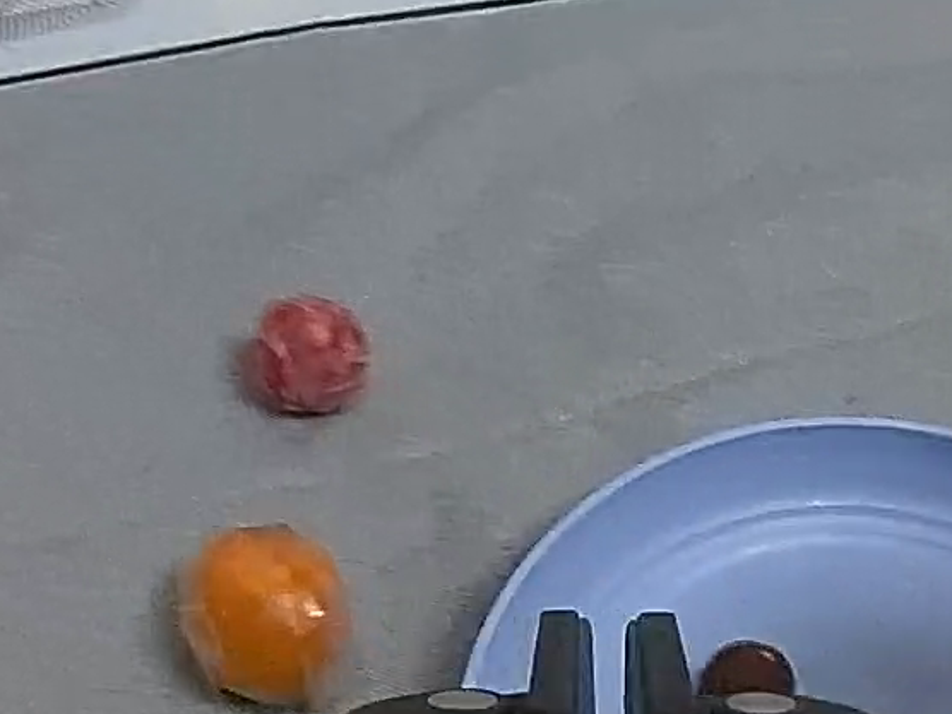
> Planning a pinch grasp on the loose red fruit: how wide is it?
1.3 in.
> What is the Euclidean distance between the loose red fruit at x=305, y=358 and the blue plate at x=927, y=543?
6.7 in.
